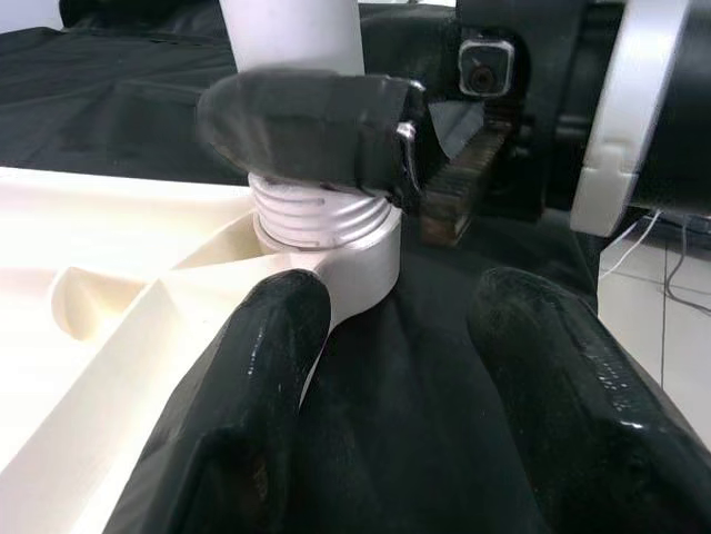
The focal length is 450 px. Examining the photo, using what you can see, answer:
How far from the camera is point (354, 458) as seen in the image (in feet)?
0.392

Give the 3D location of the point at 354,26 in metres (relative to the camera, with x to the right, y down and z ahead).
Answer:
(-0.001, -0.062, 0.115)

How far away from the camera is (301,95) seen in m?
0.097

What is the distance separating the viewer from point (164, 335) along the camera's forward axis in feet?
0.437

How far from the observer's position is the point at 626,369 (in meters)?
0.061

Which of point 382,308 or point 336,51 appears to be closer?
point 336,51

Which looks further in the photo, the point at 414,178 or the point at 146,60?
the point at 146,60

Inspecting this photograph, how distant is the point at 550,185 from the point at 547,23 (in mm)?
34

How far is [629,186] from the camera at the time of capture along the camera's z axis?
94mm

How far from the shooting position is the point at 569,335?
0.224 ft

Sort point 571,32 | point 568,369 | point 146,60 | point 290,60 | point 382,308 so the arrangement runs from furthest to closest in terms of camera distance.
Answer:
point 146,60, point 382,308, point 290,60, point 571,32, point 568,369

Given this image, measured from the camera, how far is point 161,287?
133 mm

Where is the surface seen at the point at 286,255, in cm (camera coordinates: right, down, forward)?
(-2.2, -0.4, 13.9)

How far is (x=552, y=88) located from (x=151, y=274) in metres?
0.123

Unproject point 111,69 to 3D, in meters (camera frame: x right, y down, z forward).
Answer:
(-0.195, -0.157, 0.353)

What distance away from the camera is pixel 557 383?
6.6cm

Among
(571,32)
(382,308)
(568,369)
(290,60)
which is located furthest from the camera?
(382,308)

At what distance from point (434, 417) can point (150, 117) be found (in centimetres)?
25.7

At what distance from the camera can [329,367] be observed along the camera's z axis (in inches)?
5.61

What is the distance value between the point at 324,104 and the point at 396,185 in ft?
0.074

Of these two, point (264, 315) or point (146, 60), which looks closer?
point (264, 315)

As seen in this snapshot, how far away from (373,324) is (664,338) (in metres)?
0.995
